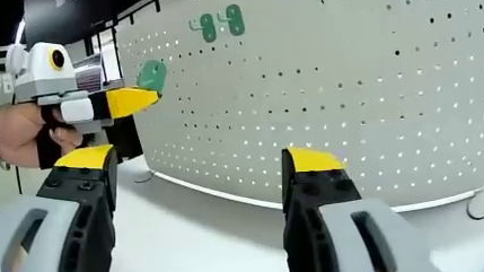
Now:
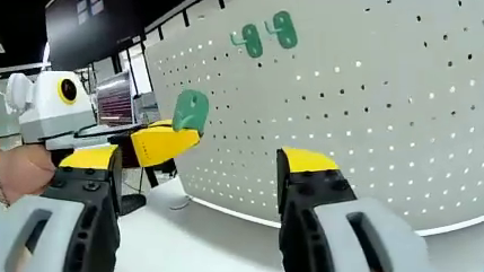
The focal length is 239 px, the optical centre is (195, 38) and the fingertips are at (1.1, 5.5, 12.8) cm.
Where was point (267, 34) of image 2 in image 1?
[219, 22]
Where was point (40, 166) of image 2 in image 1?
[31, 120]
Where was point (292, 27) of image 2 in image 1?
[241, 17]
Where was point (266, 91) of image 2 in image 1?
[223, 75]
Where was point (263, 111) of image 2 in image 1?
[222, 93]
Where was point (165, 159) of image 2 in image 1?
[129, 113]
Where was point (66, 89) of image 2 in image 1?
[56, 58]
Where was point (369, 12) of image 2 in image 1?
[324, 5]
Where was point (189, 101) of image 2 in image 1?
[151, 69]
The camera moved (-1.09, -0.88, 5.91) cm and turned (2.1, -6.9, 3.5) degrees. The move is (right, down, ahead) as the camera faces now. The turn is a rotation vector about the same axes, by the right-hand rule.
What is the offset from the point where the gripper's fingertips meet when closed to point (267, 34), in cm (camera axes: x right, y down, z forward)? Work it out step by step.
Same point in image 1: (219, 22)
Lens distortion: too large to triangulate
Estimated depth ≈ 29.1 cm
Right of the camera ≈ 9.1 cm
Down from the camera ≈ -0.5 cm
From the fingertips = (right, down, depth) - fingertips = (9.1, -0.5, 29.1) - (1.1, 5.5, 12.8) = (8.0, -6.0, 16.3) cm
Between the fingers? no
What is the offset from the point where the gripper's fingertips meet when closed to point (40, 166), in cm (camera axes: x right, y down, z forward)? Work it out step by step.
Same point in image 1: (31, 120)
Lens distortion: too large to triangulate
Estimated depth ≈ 15.9 cm
Right of the camera ≈ -14.1 cm
Down from the camera ≈ 11.6 cm
From the fingertips = (right, down, depth) - fingertips = (-14.1, 11.6, 15.9) - (1.1, 5.5, 12.8) = (-15.2, 6.1, 3.1) cm
Between the fingers? no
